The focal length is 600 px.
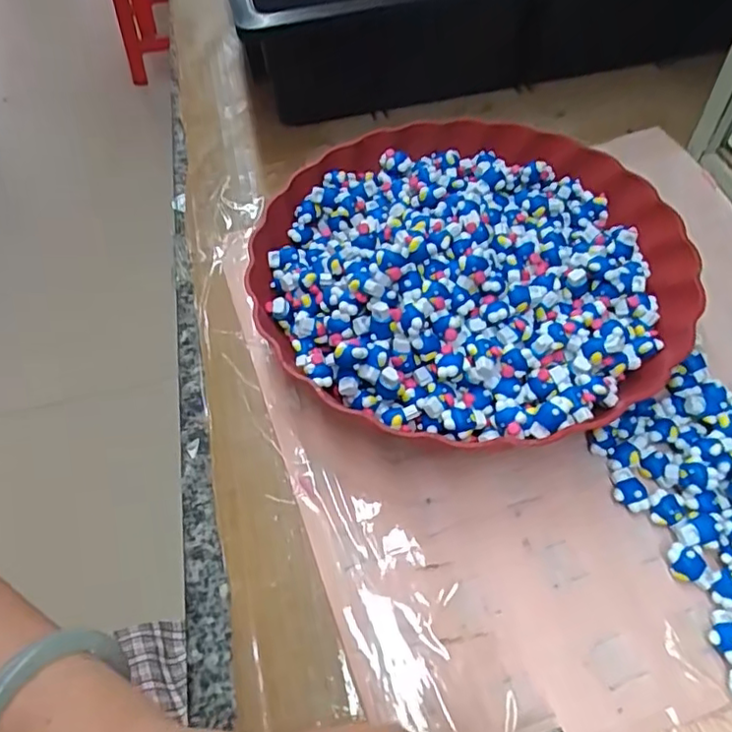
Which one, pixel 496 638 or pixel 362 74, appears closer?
pixel 496 638

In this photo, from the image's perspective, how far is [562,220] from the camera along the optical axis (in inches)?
15.29

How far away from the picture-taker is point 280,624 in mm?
280

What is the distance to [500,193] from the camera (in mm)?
393

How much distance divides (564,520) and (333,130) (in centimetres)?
37.3

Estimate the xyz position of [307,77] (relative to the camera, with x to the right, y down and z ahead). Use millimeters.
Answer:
(-51, -251, 523)

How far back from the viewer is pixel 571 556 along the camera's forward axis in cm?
28.9

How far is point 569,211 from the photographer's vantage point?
39.5 centimetres

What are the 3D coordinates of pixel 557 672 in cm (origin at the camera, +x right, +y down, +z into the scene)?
(8.2, 13.2, 25.9)

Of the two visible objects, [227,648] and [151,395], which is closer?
[227,648]

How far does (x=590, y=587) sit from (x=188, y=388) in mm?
246

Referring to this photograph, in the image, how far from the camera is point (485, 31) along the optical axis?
0.558 metres

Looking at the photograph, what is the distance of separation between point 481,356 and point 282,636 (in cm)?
16.2

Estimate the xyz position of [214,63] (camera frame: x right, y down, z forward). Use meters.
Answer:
(-0.153, -0.307, 0.612)

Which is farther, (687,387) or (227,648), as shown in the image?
(687,387)

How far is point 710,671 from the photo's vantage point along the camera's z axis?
25.8 cm

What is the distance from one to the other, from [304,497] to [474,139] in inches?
10.75

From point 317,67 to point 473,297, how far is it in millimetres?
305

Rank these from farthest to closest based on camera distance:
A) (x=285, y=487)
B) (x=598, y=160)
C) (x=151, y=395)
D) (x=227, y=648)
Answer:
(x=151, y=395), (x=598, y=160), (x=285, y=487), (x=227, y=648)

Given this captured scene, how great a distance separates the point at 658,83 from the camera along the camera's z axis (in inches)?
20.56

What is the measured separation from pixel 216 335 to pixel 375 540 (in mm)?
171

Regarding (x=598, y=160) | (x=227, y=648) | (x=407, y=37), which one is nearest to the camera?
(x=227, y=648)

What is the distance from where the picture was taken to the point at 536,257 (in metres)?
0.353
